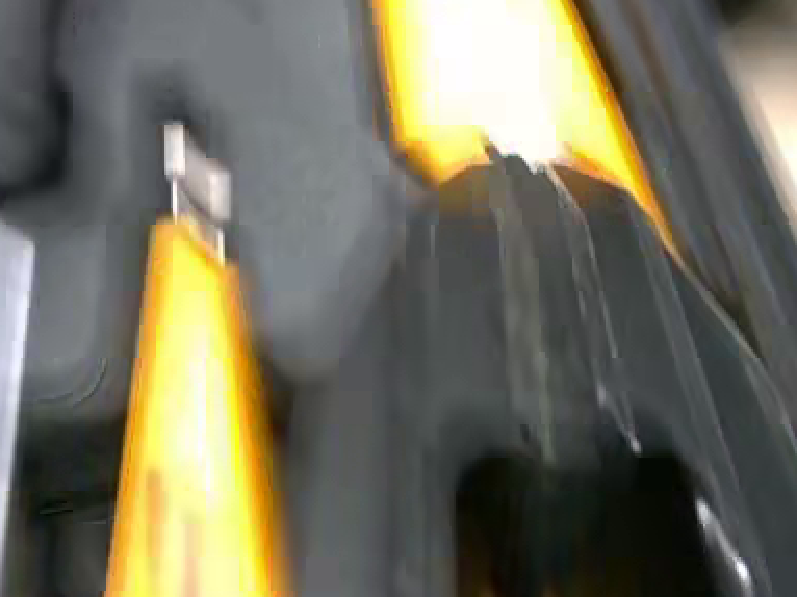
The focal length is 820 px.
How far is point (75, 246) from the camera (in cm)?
9.6
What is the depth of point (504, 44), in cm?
9.9
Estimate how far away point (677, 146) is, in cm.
9.3
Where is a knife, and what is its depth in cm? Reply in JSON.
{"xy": [471, 46], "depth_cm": 9.8}
